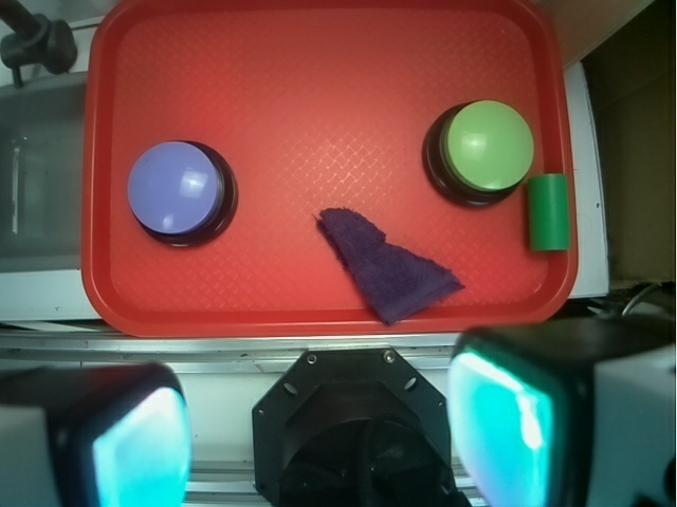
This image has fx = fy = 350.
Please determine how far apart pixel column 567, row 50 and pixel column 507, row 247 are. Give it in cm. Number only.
18.9
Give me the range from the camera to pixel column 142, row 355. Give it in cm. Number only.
28.4
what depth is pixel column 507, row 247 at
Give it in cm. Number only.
28.8
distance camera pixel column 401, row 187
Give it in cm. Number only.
28.9
